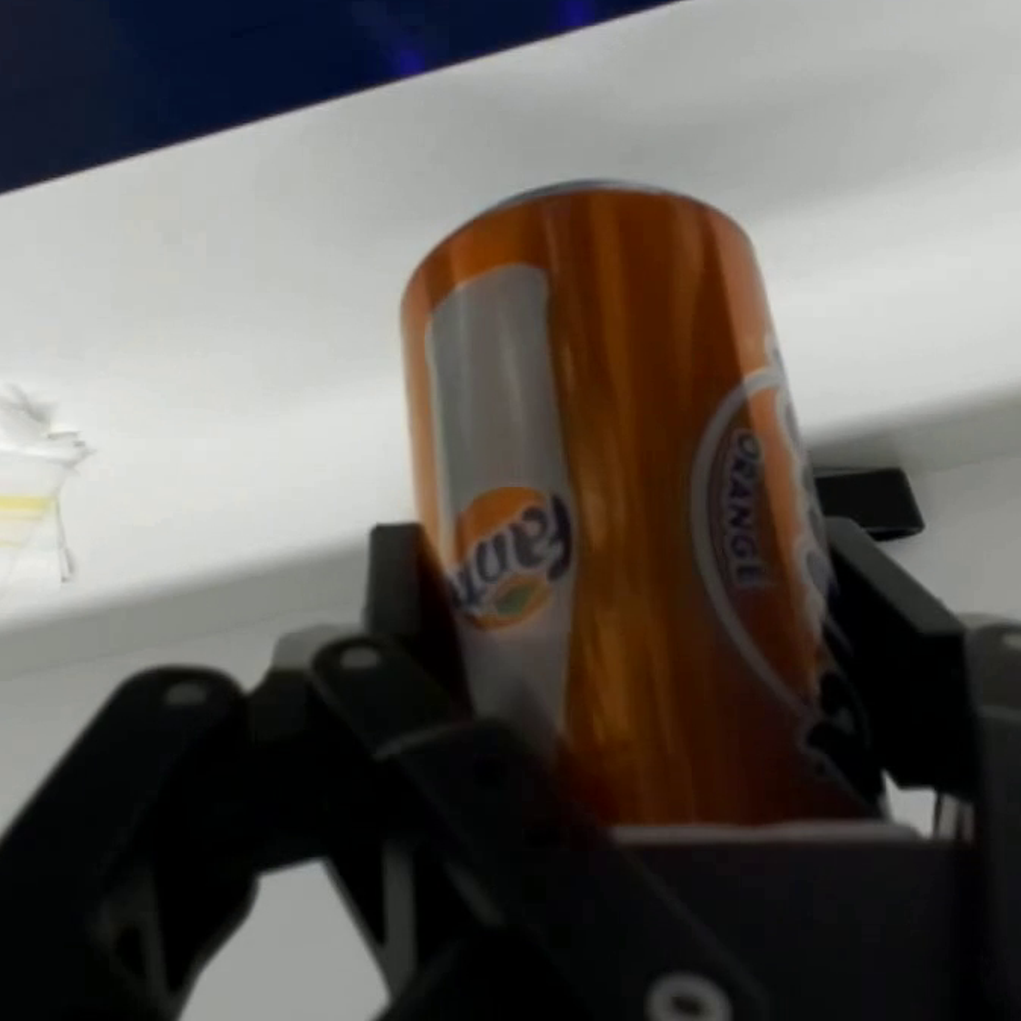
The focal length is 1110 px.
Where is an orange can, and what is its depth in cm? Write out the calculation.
Location: (613, 480)
Endpoints: (435, 552), (810, 481)
Apparent size = sqrt((810 - 435)**2 + (552 - 481)**2) = 382 px
Actual size ~ 5.0 cm
Distance from the camera = focal length * actual size / apparent size = 1110 * 5.0 / 382 = 14.5 cm
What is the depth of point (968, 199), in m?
0.271
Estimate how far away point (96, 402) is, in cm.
29.3
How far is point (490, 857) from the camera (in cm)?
8.4
